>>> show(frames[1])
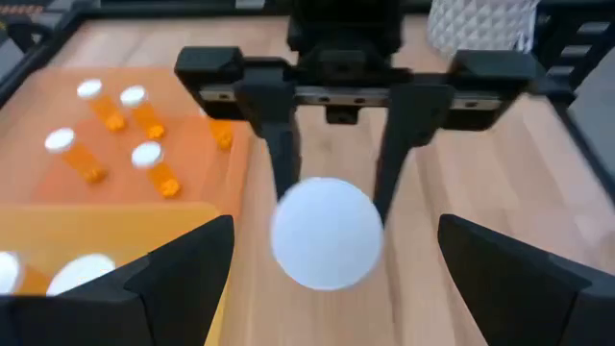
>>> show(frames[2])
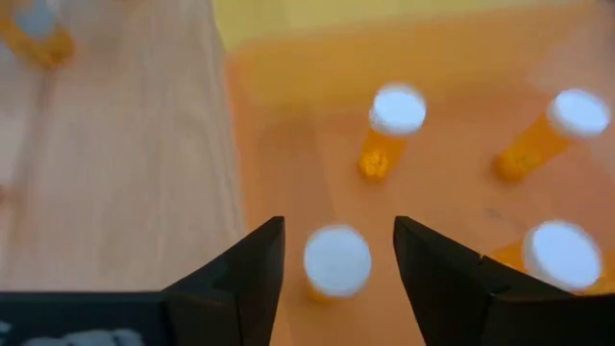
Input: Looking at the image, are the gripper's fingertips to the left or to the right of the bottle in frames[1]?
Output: right
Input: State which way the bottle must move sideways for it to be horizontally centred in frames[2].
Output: left
